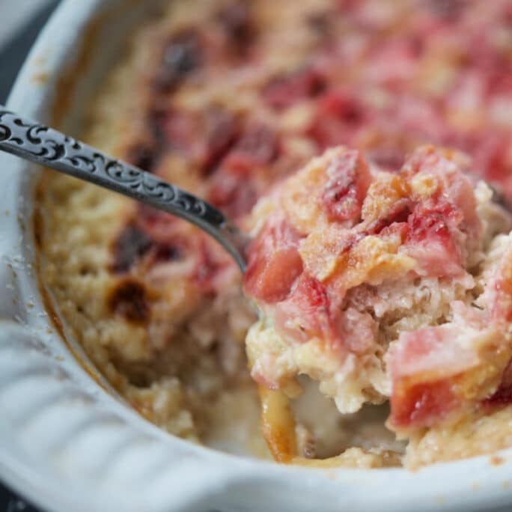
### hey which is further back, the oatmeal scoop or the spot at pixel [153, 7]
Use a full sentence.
Of the oatmeal scoop and the spot at pixel [153, 7], the more distant from the viewpoint is the spot at pixel [153, 7].

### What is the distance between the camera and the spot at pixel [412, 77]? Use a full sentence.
Seen from the camera, the spot at pixel [412, 77] lies at a depth of 33.9 cm.

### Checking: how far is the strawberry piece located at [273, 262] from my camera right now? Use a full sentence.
From the look of it, the strawberry piece located at [273, 262] is 26.2 cm from the camera.

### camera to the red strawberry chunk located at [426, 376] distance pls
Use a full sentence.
Along the camera's viewing axis, the red strawberry chunk located at [426, 376] is 23.8 cm out.

